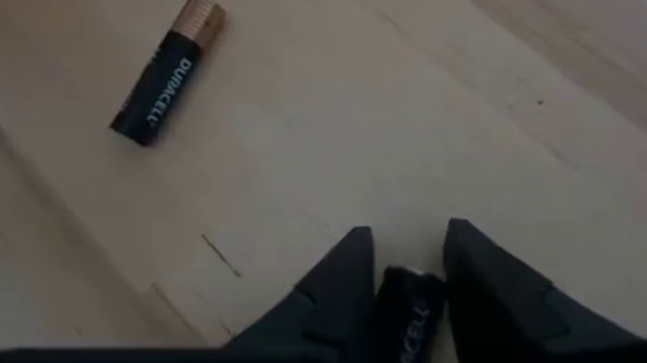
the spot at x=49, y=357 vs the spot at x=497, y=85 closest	spot at x=49, y=357
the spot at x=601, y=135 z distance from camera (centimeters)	11
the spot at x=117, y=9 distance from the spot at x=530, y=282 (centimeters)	13
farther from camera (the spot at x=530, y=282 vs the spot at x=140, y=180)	spot at x=140, y=180
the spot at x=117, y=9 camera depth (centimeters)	14
